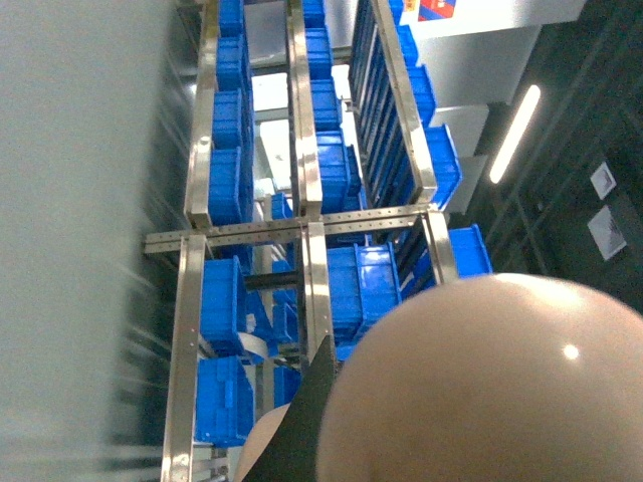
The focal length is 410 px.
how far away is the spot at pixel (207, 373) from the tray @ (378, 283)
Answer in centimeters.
approximately 81.4 cm
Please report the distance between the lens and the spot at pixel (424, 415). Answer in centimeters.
approximately 6.4 cm
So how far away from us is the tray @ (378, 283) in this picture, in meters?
approximately 1.773 m
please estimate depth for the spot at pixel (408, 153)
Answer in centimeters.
approximately 201.1 cm
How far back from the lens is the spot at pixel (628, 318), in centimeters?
approximately 7.0 cm
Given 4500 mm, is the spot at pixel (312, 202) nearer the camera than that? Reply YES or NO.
YES
